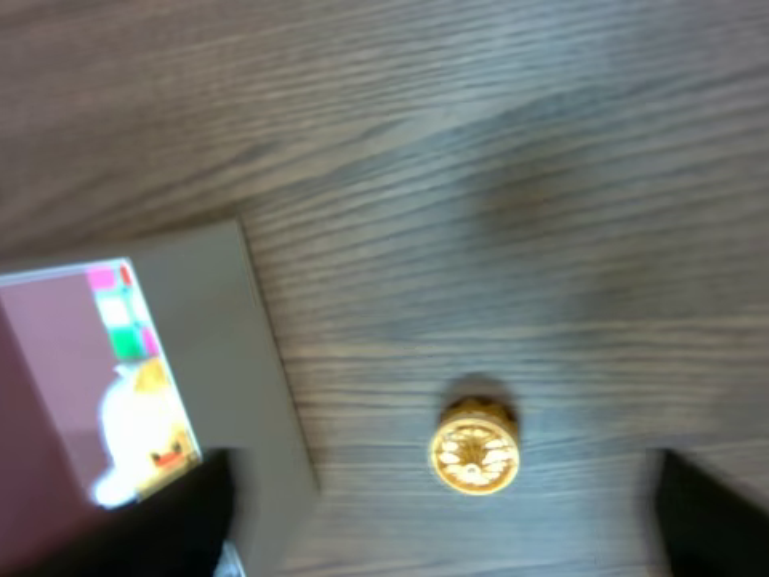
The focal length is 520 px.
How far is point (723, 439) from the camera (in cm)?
29.2
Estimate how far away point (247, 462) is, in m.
0.27
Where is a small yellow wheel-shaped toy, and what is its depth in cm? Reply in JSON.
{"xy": [475, 446], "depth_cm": 29.1}
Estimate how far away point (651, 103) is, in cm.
24.7
